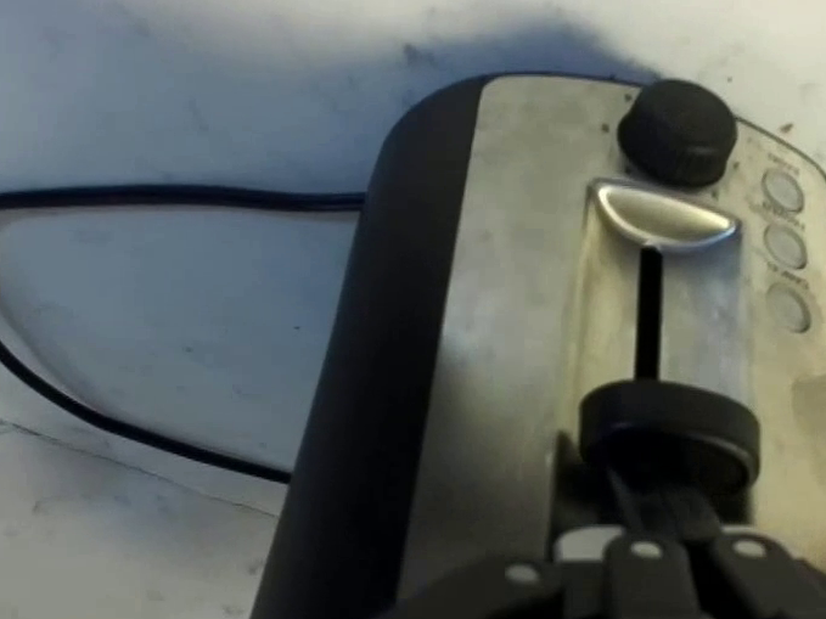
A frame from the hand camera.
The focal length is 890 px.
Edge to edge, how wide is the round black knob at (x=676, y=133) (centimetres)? 2.7 cm
